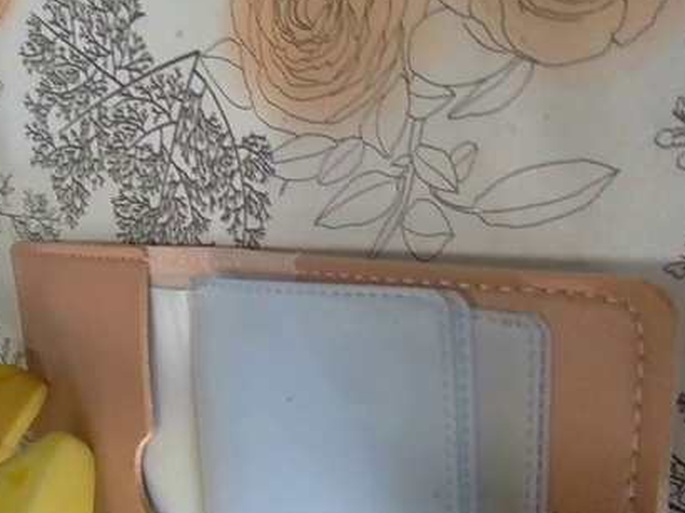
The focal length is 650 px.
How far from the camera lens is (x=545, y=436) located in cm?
9.4

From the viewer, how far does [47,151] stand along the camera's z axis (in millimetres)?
161

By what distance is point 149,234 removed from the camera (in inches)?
5.64

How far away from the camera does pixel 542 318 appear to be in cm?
9.3

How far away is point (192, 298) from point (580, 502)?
3.24 inches

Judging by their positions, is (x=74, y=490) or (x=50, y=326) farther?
(x=50, y=326)

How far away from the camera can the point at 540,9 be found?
9.2cm

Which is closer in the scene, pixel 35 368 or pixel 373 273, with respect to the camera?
pixel 373 273

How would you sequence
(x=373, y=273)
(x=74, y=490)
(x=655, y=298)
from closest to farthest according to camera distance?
(x=655, y=298) → (x=373, y=273) → (x=74, y=490)

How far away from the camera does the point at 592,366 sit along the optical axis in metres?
0.089

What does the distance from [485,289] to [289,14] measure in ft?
0.192

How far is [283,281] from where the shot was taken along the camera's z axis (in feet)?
0.394

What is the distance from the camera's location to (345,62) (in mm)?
111

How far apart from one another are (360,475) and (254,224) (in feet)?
0.166

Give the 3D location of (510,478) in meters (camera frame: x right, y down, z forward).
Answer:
(0.025, 0.034, 0.097)

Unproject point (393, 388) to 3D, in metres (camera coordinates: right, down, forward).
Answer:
(0.008, 0.022, 0.107)

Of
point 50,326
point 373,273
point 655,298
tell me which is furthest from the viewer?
point 50,326

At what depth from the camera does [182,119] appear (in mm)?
133

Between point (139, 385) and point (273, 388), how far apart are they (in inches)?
1.62

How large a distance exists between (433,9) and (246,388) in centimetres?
7.6

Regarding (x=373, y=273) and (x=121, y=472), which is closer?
(x=373, y=273)

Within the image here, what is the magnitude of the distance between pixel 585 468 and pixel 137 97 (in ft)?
0.367

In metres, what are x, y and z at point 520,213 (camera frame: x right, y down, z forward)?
(0.026, -0.006, 0.097)
